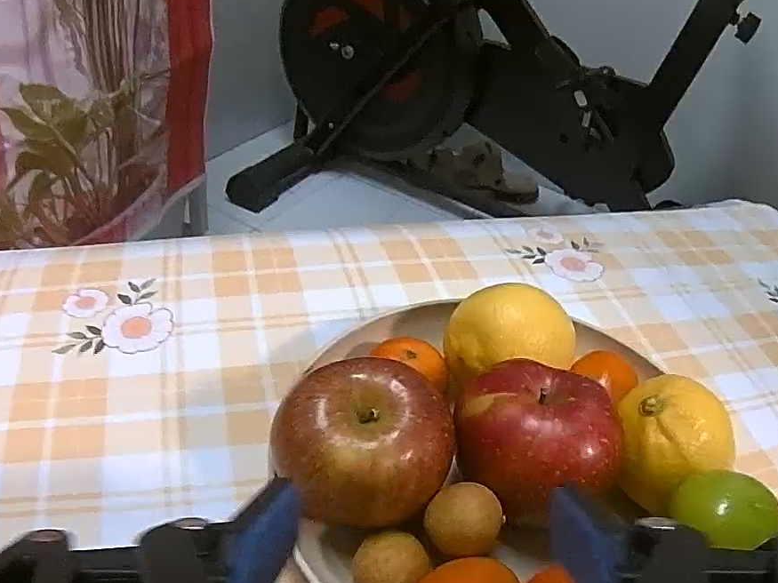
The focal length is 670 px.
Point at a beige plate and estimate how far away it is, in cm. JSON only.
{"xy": [324, 550], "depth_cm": 22.6}
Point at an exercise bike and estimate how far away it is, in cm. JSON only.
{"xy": [389, 57], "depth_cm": 121.4}
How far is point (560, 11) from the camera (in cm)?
128.1
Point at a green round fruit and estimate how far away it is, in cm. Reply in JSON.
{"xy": [734, 510], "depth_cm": 20.6}
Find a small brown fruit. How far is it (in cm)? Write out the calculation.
Location: (462, 514)
Edge pixels: (424, 519), (503, 519)
Apparent size = 503 - 424 = 79 px
Actual size ~ 2.7 cm
Depth = focal length * actual size / apparent size = 670 * 2.7 / 79 = 22.9 cm
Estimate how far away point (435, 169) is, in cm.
142.9
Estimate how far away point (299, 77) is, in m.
1.359
